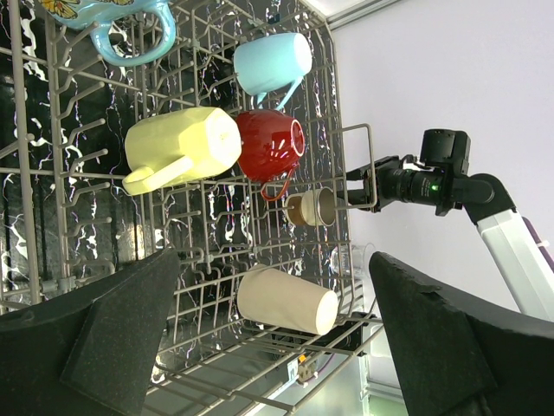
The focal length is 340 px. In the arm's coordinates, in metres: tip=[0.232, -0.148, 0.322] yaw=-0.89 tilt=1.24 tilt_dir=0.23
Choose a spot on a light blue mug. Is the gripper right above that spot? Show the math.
Light blue mug: at (272, 62)
Spot straight below the gripper: (30, 256)
Gap right in the picture ≈ 0.242 m
Gap up in the picture ≈ 0.296 m
Picture right, in the arm's axes = (cos(yaw), sin(yaw)) = (cos(-0.89), sin(-0.89)) = (0.629, -0.777)
Picture up, in the arm's axes = (-sin(yaw), cos(yaw)) = (0.777, 0.629)
Move = gap right · picture right + gap up · picture up = 0.242 · (0.629, -0.777) + 0.296 · (0.777, 0.629) = (0.382, -0.002) m
Target = tip + move = (0.232, -0.148) + (0.382, -0.002) = (0.614, -0.150) m
Distance to move = √(0.382² + (-0.002)²) = 0.382 m
Lined up (within 0.02 m)? 0.382 ≥ 0.02, so no
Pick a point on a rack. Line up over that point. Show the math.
Rack: at (48, 58)
Spot straight below the gripper: (30, 256)
Gap right in the picture ≈ -0.010 m (measured parallel to the ground, though from here the point appears right of the landing spot)
Gap up in the picture ≈ 0.209 m
Picture right, in the arm's axes = (cos(yaw), sin(yaw)) = (cos(-0.89), sin(-0.89)) = (0.629, -0.777)
Picture up, in the arm's axes = (-sin(yaw), cos(yaw)) = (0.777, 0.629)
Move = gap right · picture right + gap up · picture up = -0.010 · (0.629, -0.777) + 0.209 · (0.777, 0.629) = (0.156, 0.139) m
Target = tip + move = (0.232, -0.148) + (0.156, 0.139) = (0.388, -0.009) m
Distance to move = √(0.156² + 0.139²) = 0.209 m
Lined up before moving (within 0.02 m)? 0.209 ≥ 0.02, so no
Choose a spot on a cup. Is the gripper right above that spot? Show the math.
Cup: at (272, 134)
Spot straight below the gripper: (30, 256)
Gap right in the picture ≈ 0.243 m
Gap up in the picture ≈ 0.181 m
Picture right, in the arm's axes = (cos(yaw), sin(yaw)) = (cos(-0.89), sin(-0.89)) = (0.629, -0.777)
Picture up, in the arm's axes = (-sin(yaw), cos(yaw)) = (0.777, 0.629)
Move = gap right · picture right + gap up · picture up = 0.243 · (0.629, -0.777) + 0.181 · (0.777, 0.629) = (0.293, -0.075) m
Target = tip + move = (0.232, -0.148) + (0.293, -0.075) = (0.525, -0.223) m
Distance to move = √(0.293² + (-0.075)²) = 0.302 m
Lined up (within 0.02 m)? 0.302 ≥ 0.02, so no
